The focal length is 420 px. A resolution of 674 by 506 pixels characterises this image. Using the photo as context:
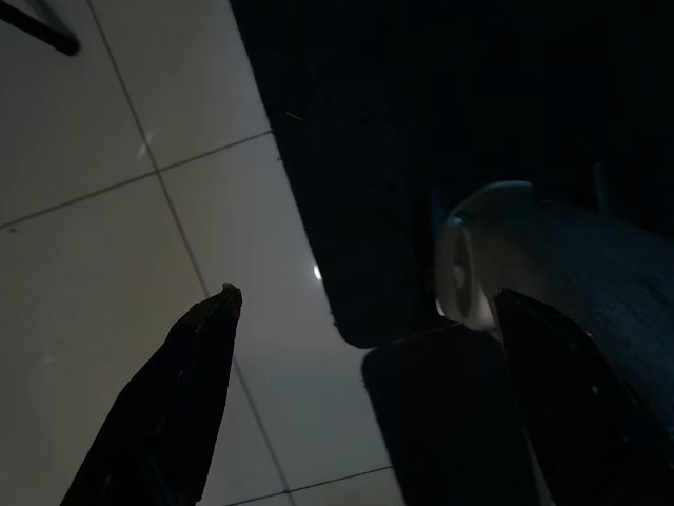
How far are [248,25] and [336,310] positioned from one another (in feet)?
1.31

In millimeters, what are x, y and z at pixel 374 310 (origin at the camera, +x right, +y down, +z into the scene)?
(54, 81, 604)

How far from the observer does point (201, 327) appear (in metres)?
0.09

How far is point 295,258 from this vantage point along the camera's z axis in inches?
23.21

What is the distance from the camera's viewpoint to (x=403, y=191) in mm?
556

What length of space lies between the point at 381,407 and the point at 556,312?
0.60 m

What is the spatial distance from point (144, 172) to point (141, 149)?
32 millimetres

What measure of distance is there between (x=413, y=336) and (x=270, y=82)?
0.40 m

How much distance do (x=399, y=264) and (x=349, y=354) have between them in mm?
154

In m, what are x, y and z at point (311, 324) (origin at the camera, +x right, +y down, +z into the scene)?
(-0.037, 0.102, 0.610)

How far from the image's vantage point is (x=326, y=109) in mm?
545

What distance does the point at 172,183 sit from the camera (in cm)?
58.0

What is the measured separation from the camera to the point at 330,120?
548 millimetres

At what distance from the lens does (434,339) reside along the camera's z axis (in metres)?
0.61

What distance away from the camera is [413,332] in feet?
1.98

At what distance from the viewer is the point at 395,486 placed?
0.66m

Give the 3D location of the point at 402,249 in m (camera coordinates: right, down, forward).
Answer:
(0.090, -0.006, 0.576)

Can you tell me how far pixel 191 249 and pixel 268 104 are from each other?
22.6 cm
